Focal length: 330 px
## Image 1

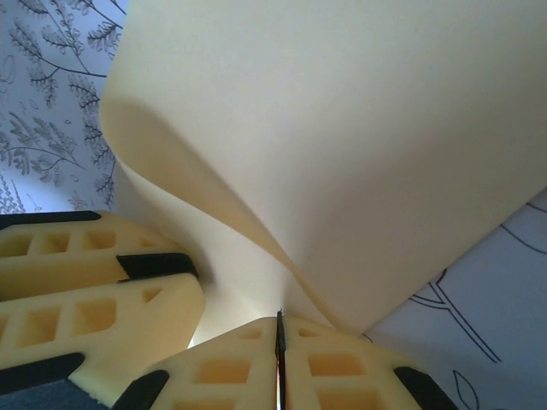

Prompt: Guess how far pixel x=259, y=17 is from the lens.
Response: 7cm

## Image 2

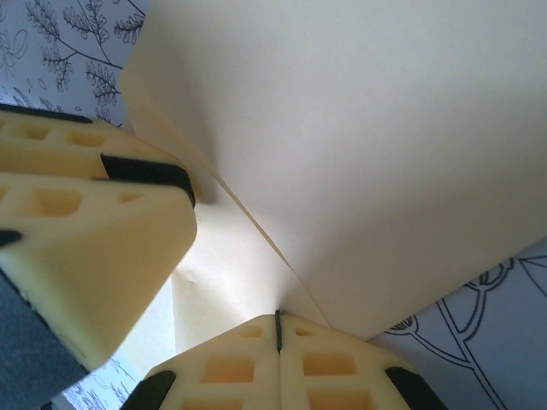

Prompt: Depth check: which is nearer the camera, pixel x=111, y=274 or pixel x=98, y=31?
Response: Pixel x=111, y=274

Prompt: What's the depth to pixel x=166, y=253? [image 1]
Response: 11cm

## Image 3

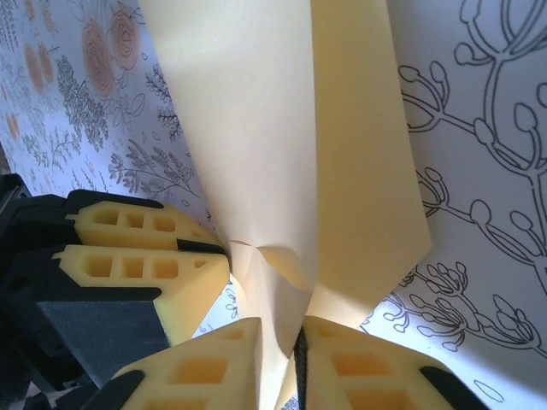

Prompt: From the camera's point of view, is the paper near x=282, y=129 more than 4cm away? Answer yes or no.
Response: Yes

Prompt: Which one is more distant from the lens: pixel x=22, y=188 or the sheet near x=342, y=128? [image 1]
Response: Pixel x=22, y=188

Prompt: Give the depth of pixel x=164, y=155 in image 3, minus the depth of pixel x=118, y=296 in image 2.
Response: 10cm

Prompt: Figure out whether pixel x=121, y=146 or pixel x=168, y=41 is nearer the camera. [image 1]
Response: Pixel x=168, y=41

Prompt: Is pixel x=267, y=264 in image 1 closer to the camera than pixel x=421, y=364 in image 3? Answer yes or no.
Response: No

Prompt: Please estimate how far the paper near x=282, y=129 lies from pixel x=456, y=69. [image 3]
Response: 4cm

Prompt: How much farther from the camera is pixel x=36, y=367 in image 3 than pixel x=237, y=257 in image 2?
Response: 3cm

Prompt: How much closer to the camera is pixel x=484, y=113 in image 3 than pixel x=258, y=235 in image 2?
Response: 2cm

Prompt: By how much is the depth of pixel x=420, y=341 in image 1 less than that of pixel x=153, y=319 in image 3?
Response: 5cm

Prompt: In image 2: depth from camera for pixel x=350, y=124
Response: 6cm

